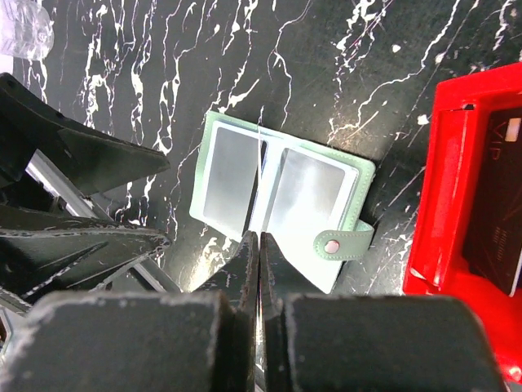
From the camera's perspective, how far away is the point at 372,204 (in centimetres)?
22.3

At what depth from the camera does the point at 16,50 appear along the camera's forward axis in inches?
17.58

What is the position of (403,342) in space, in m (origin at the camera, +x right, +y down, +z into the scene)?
(0.014, 0.014, 0.032)

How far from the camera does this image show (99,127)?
15.72 inches

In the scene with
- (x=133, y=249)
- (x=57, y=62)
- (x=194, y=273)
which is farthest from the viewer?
(x=57, y=62)

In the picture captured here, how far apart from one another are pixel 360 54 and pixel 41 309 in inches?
8.97

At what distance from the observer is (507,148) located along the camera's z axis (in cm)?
15.5

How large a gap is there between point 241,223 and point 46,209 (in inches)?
5.98

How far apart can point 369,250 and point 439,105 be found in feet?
0.356

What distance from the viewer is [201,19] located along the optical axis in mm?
285

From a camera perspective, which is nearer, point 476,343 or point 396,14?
point 476,343

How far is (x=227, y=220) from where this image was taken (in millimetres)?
285

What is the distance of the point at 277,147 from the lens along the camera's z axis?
0.249 metres

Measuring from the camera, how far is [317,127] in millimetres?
238

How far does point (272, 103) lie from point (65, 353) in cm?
24.5

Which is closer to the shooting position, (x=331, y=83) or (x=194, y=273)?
(x=331, y=83)

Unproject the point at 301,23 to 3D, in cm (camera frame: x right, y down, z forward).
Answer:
(2.7, -12.9, 23.3)
